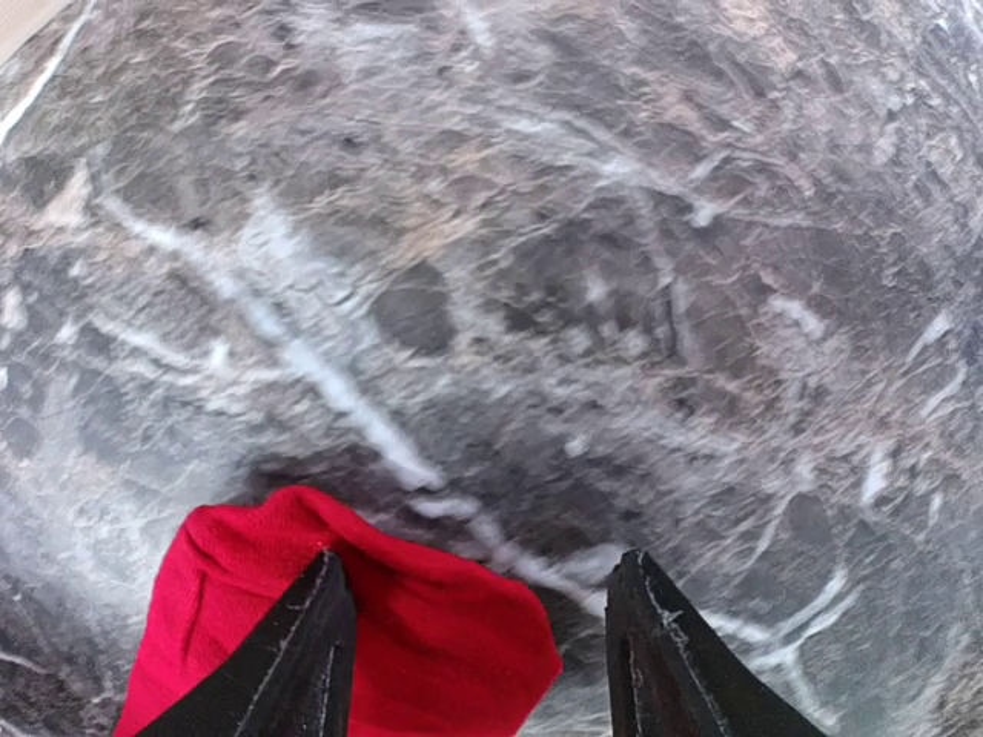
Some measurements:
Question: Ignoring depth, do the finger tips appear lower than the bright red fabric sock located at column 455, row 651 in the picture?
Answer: no

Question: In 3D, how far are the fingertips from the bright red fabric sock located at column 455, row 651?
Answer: 26 mm

